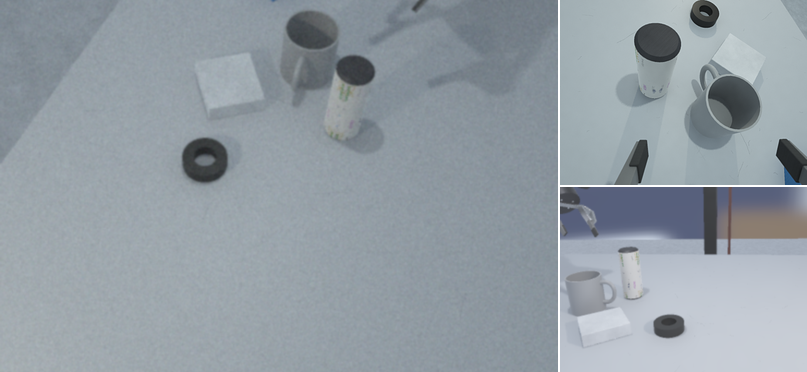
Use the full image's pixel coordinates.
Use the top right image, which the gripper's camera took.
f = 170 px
Prompt: Measure the straight-line distance from the mug at x=725, y=105 to the spot at x=700, y=157. A rough figure will do.
Response: Around 0.11 m.

Prompt: Estimate the camera's range to the can at x=656, y=58. A rough figure will do.
Response: 0.18 m.

Prompt: Depth-wise, the spot at x=624, y=130 or the box at x=737, y=59: which comes first?
Response: The spot at x=624, y=130 is nearer.

Prompt: Compare the depth of the spot at x=609, y=167 and the mug at x=725, y=105. Which is farther?
Response: That's the mug at x=725, y=105.

